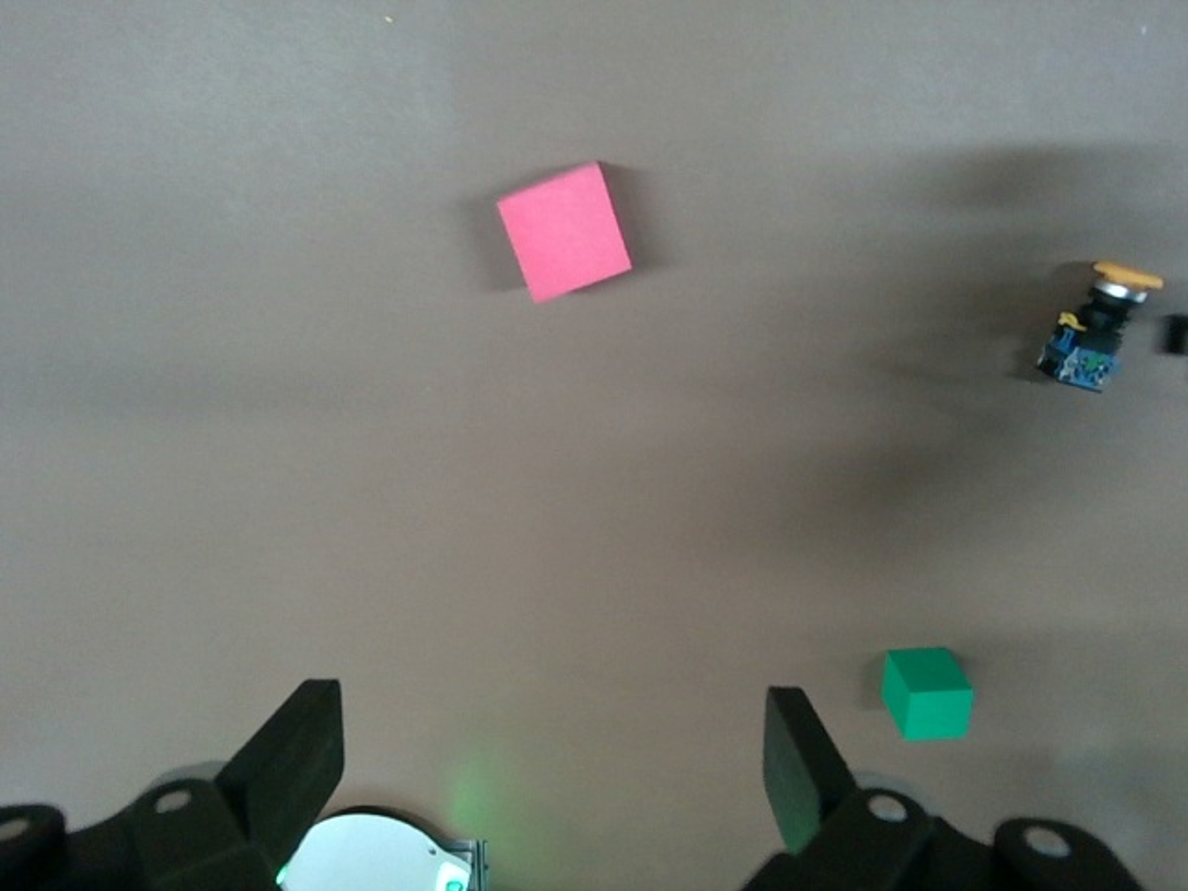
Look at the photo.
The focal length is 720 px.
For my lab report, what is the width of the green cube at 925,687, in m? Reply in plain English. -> The real width of the green cube at 925,687 is roughly 0.068m.
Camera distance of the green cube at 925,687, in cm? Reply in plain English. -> The z-distance from the camera to the green cube at 925,687 is 55.1cm.
